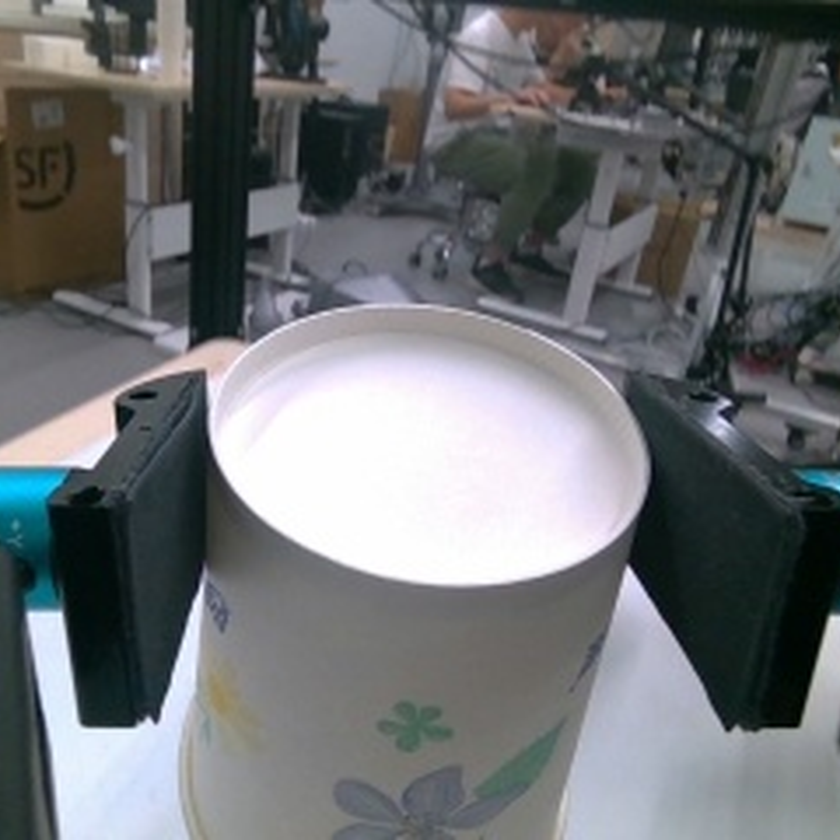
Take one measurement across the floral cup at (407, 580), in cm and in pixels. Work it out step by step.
Actual size ≈ 4.5 cm
Endpoints: (209, 563), (614, 598)
Size in pixels = √((614 - 209)² + (598 - 563)²) = 407 px
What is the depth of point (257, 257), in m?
2.924
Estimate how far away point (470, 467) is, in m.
0.089
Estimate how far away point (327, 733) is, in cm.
8.2
